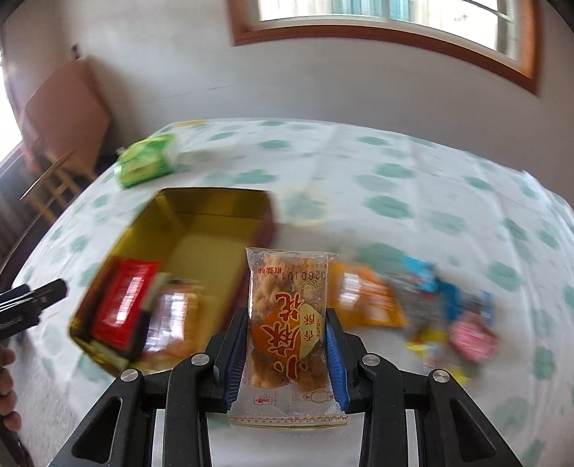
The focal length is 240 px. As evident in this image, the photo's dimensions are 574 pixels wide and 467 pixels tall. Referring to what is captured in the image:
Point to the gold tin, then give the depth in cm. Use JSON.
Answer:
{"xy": [189, 225], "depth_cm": 31.8}

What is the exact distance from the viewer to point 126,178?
413mm

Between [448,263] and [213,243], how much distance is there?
11.36 inches

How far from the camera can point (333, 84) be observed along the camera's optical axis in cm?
98.2

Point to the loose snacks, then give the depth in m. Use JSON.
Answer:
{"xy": [412, 303], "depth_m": 0.184}

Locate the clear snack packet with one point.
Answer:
(289, 327)

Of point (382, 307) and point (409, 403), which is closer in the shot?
point (409, 403)

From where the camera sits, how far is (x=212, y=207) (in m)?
0.312

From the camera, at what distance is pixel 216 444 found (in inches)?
5.35

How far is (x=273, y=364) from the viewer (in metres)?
0.096

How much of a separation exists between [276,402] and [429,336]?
0.154 meters

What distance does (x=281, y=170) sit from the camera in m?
0.390

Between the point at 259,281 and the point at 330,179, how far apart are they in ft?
0.920

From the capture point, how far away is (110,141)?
1857 mm

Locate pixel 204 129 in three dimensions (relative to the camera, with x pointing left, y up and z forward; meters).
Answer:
(0.223, 0.285, 0.589)

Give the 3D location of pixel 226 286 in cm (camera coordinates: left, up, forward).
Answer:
(6.4, -5.6, 24.6)

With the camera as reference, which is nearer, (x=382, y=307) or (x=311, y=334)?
(x=311, y=334)

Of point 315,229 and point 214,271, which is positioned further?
point 315,229

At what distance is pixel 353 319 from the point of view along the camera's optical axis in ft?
0.656

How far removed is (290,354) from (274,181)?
305 mm
